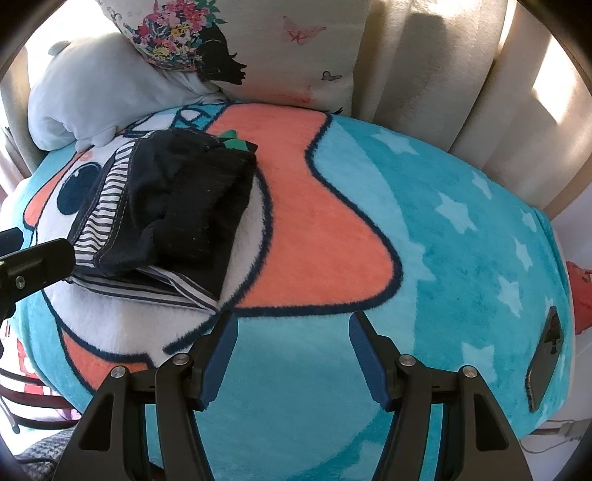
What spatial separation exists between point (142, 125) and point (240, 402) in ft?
1.169

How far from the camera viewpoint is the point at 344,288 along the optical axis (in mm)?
160

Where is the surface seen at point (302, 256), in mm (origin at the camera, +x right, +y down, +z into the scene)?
(7, 2, 169)

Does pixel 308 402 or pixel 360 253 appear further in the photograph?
pixel 360 253

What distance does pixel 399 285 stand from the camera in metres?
0.164

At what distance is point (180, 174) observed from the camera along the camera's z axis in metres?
0.129

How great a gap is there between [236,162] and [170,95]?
0.220 m

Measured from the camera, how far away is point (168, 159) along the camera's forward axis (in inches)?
5.05

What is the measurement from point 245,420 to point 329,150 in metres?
0.249

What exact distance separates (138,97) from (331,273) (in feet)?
1.114

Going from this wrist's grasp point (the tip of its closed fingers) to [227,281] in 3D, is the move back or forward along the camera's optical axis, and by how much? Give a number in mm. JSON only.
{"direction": "forward", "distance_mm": 26}

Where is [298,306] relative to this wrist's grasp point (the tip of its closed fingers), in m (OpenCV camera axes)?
(0.003, -0.001, 0.022)

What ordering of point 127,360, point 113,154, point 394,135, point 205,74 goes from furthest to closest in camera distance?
point 394,135 > point 205,74 > point 113,154 > point 127,360

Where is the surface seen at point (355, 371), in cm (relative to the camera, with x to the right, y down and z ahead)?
(4.2, 7.8, 13.3)

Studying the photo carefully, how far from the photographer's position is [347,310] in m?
0.152

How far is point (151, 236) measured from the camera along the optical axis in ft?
0.383

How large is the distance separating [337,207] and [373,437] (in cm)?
18.6

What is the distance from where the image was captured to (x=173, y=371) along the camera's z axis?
6.4 cm

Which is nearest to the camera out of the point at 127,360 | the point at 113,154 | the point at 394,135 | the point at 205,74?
the point at 127,360

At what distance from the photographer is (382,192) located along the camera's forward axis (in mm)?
203

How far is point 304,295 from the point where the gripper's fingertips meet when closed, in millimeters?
28

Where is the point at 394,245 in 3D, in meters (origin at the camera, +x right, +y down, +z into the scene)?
(0.086, -0.007, 0.180)

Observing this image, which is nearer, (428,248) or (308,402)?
(308,402)

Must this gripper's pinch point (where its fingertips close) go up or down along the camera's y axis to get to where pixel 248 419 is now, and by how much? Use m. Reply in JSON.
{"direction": "down", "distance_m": 0.069}

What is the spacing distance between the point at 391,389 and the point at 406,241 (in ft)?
0.490

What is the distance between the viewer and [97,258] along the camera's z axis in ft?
0.342
